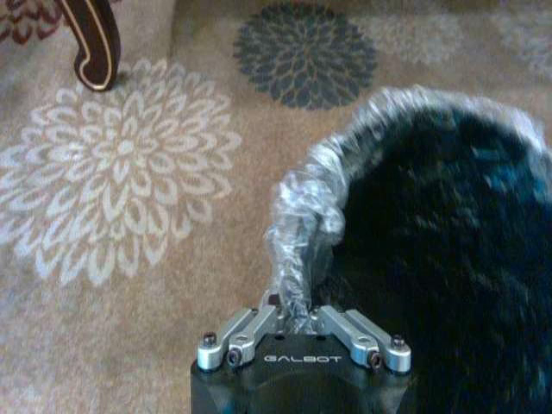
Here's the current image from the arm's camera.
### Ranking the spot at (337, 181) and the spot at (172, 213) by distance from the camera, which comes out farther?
the spot at (172, 213)

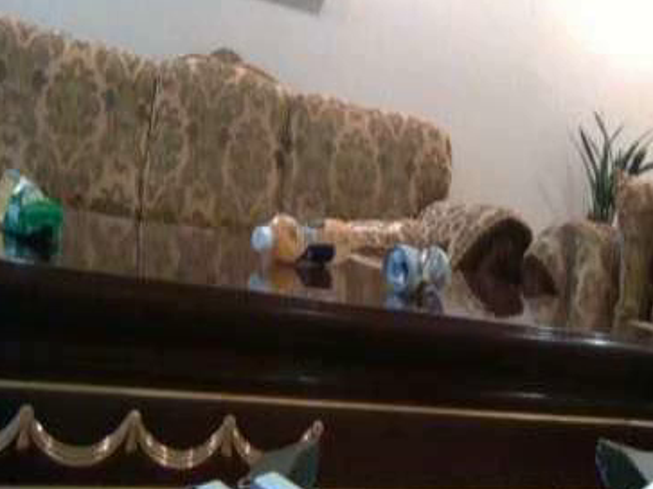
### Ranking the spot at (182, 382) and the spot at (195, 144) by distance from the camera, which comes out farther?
the spot at (195, 144)

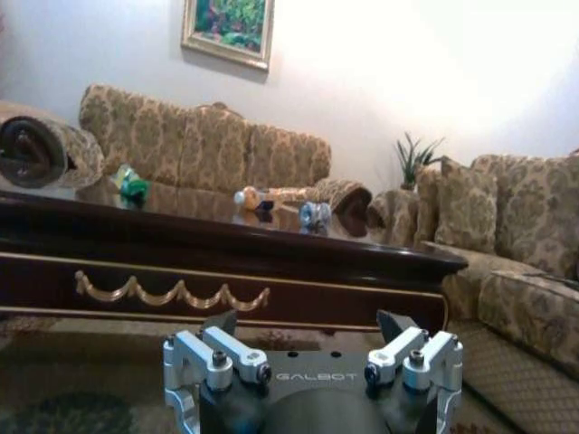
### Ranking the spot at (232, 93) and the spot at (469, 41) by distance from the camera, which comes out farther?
the spot at (469, 41)

